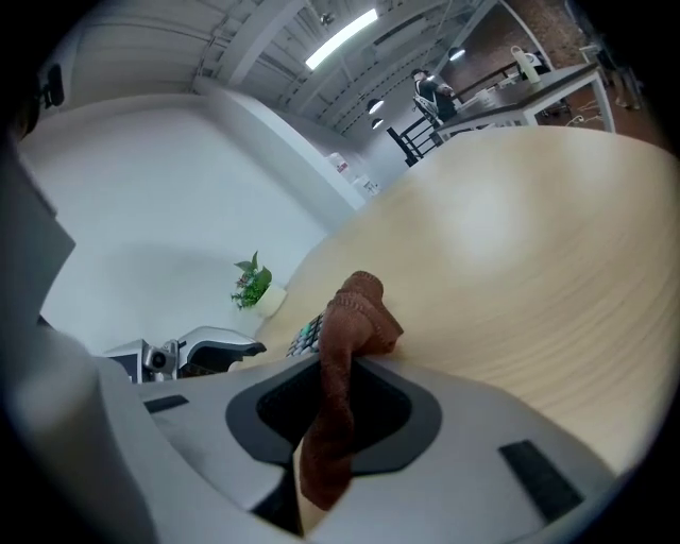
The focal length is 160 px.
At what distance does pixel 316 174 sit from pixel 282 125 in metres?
0.735

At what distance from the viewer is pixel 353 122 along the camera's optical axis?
4582mm

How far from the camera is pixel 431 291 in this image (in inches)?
5.73

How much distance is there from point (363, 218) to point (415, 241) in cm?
37.7

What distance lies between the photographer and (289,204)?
115.0 centimetres

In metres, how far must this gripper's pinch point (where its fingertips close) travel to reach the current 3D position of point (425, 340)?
0.080

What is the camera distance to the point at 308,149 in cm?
132.2

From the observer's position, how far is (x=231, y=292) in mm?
591

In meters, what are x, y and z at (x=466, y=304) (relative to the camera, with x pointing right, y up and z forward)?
(0.105, -0.027, 0.108)

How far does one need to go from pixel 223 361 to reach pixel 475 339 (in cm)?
25.2

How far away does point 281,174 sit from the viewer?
1219 mm

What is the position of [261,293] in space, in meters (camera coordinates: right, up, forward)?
(-0.276, -0.084, 0.547)

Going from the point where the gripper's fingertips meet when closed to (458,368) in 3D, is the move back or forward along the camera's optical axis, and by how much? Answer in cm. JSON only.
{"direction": "back", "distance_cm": 2.4}

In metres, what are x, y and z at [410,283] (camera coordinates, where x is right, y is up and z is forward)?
(0.085, -0.014, 0.176)

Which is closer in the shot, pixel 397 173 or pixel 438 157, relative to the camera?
pixel 438 157

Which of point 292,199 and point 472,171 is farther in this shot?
point 292,199

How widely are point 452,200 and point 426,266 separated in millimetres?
145

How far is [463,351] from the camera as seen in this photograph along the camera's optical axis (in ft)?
0.287

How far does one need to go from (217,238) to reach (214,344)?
69.4cm

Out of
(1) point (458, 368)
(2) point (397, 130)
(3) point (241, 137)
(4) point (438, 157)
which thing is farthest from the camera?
(2) point (397, 130)

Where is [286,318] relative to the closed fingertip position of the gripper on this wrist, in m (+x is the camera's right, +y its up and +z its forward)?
(-0.138, -0.080, 0.322)

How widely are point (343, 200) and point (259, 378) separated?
1375 millimetres

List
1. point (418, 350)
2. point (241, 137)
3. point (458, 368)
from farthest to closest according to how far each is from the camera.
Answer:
point (241, 137)
point (418, 350)
point (458, 368)

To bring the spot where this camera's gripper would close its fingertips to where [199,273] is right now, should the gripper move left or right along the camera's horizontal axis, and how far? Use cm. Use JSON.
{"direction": "left", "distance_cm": 54.5}

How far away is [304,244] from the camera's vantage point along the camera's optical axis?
105.7cm

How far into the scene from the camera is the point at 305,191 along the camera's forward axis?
4.199ft

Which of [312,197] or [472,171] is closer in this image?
[472,171]
